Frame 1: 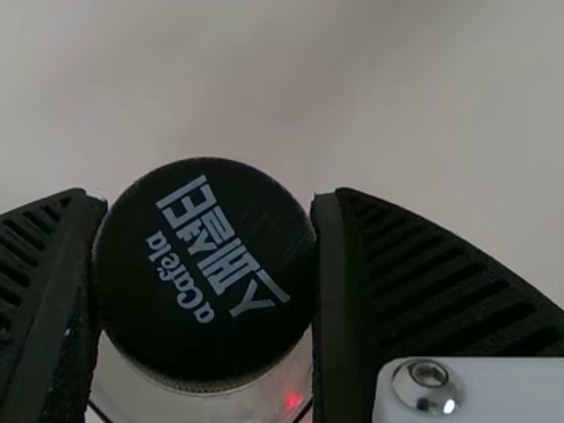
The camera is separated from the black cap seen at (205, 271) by 4.1 inches.
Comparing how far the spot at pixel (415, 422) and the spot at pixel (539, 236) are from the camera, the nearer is the spot at pixel (415, 422).
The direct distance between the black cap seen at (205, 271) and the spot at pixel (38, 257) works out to 1.1 inches.
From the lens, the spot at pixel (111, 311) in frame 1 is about 4.1 inches away.
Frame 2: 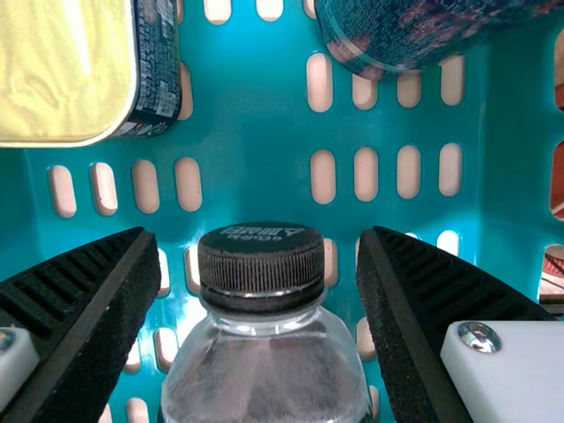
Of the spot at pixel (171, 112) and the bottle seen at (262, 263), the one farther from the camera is the spot at pixel (171, 112).
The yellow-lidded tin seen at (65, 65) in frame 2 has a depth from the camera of 3.4 inches.
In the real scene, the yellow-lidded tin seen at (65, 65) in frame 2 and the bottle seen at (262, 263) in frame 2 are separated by 2.8 inches, point to point.
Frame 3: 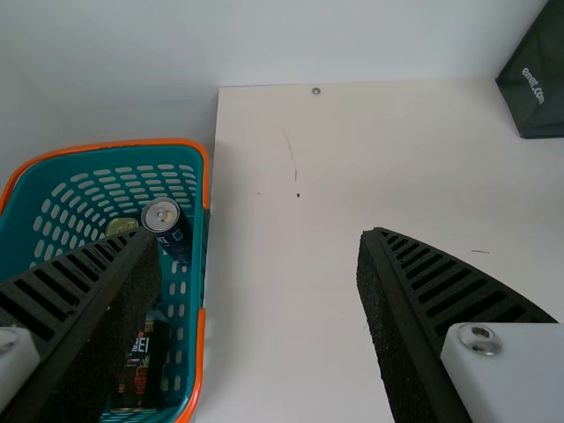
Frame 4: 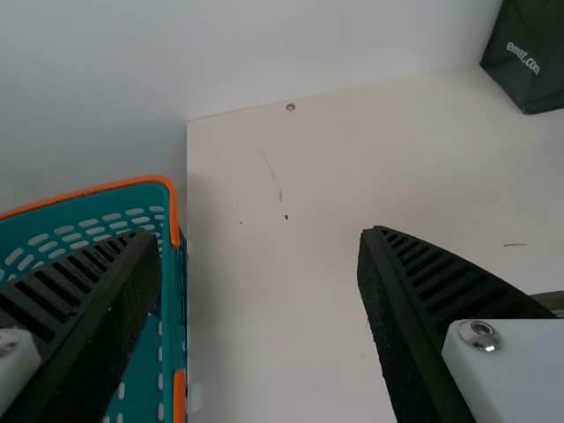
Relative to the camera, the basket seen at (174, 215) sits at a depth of 14.8 inches.
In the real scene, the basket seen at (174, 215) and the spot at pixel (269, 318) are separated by 6.0 inches, point to point.
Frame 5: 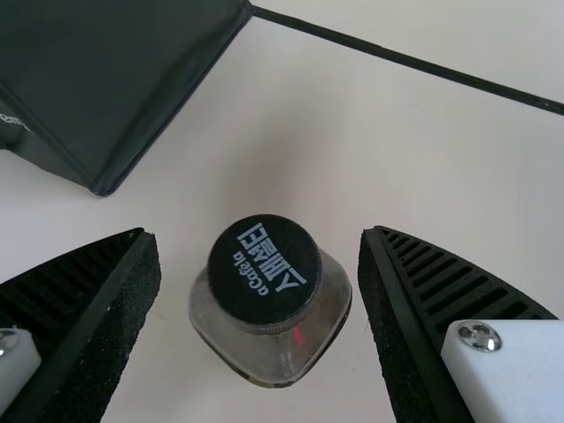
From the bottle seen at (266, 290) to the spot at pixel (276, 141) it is 9.4 inches.
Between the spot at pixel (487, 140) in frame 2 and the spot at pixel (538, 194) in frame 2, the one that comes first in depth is the spot at pixel (538, 194) in frame 2.
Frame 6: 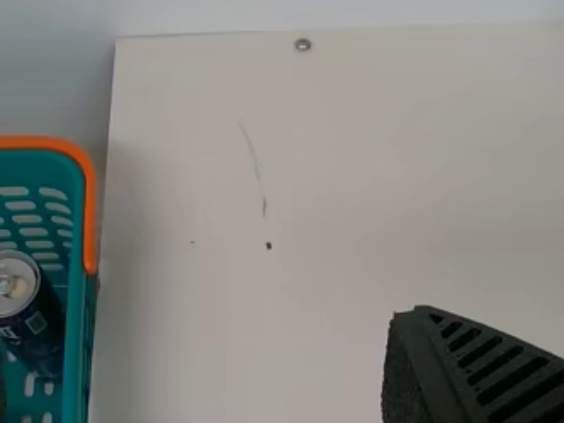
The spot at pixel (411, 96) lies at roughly 22.9 inches from the camera.
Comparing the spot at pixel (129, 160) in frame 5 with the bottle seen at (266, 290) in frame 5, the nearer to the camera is the bottle seen at (266, 290) in frame 5.
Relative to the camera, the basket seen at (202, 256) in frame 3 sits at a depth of 16.6 inches.
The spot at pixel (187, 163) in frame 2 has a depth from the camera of 5.6 inches.
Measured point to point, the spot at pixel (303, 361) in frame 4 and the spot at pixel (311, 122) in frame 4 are 13.2 inches apart.
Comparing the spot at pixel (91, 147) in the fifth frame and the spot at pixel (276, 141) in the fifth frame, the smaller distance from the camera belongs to the spot at pixel (91, 147) in the fifth frame.
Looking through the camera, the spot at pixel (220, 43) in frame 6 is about 24.1 inches away.
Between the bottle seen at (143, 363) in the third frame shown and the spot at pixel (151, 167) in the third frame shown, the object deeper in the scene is the spot at pixel (151, 167) in the third frame shown.
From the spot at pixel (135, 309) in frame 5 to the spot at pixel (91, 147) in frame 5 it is 8.7 inches.
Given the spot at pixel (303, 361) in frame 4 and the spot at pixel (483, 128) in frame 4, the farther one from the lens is the spot at pixel (483, 128) in frame 4.
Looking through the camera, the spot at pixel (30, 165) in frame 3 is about 19.0 inches away.
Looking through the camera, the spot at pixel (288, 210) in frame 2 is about 5.8 inches away.
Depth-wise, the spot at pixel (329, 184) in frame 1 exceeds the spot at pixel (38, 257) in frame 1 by 9.5 inches.
